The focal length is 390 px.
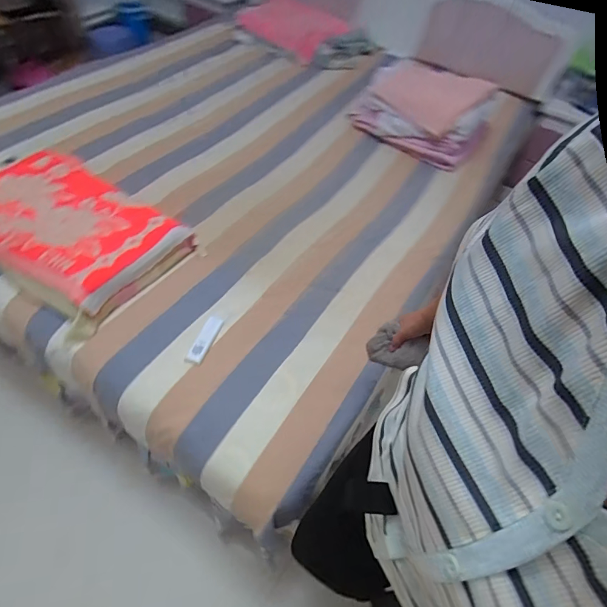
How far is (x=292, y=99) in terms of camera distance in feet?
5.71

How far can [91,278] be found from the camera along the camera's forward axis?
93.7 centimetres

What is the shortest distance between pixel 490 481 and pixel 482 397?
4.5cm

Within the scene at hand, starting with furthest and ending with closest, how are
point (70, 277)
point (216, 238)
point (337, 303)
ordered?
point (216, 238), point (337, 303), point (70, 277)

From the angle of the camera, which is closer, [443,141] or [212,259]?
[212,259]

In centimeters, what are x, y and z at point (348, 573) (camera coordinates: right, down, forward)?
(8.1, 48.1, 70.2)

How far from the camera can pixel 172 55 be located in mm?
1824

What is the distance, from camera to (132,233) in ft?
3.52

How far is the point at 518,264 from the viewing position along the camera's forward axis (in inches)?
8.77

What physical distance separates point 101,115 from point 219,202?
80.0 centimetres

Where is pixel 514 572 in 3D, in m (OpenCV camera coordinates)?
(0.108, 0.138, 0.202)

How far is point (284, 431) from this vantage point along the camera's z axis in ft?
2.90

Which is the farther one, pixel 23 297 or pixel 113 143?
pixel 113 143

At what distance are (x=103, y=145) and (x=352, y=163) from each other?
95.1 cm

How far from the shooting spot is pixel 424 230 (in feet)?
4.26

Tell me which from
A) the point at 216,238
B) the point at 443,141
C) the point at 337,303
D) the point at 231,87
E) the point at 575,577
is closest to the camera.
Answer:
the point at 575,577

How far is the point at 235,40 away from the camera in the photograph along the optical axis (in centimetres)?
197.4

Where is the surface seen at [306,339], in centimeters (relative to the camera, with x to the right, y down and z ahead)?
(0.7, 8.9, 98.6)

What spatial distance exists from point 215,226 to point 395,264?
0.57 meters

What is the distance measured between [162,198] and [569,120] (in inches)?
73.82

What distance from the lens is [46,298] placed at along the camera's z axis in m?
0.97

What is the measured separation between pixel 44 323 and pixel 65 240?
0.711ft
